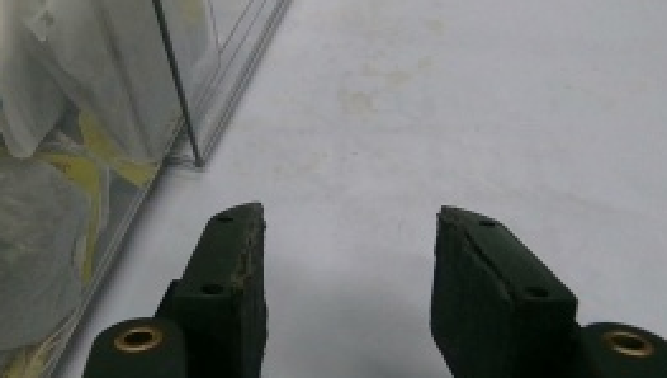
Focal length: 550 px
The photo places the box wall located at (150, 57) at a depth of 134 millimetres.
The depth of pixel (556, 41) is 198 millimetres.
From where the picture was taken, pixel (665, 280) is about 138 millimetres away.
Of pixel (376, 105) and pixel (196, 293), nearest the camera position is pixel (196, 293).
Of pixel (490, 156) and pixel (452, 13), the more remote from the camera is pixel (452, 13).
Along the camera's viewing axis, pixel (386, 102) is 179 millimetres out.
